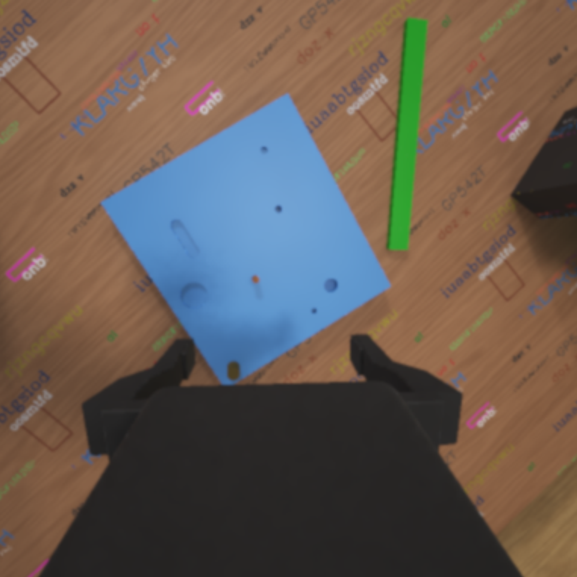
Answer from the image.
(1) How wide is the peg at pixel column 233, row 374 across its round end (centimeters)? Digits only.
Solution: 1.0
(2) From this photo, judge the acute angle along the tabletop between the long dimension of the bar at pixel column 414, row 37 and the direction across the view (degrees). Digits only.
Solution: 87
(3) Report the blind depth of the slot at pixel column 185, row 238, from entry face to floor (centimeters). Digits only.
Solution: 0.4
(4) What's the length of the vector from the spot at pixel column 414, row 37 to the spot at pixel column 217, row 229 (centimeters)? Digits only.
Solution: 22.6
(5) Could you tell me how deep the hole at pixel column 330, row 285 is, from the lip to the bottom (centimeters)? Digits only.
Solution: 0.8
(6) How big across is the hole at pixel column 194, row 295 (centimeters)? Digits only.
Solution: 2.1
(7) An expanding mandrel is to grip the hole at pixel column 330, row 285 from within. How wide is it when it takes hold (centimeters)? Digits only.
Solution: 1.2
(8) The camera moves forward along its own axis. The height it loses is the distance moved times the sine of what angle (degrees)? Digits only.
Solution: 79
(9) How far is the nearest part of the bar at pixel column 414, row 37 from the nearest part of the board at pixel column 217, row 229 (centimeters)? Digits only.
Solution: 1.8
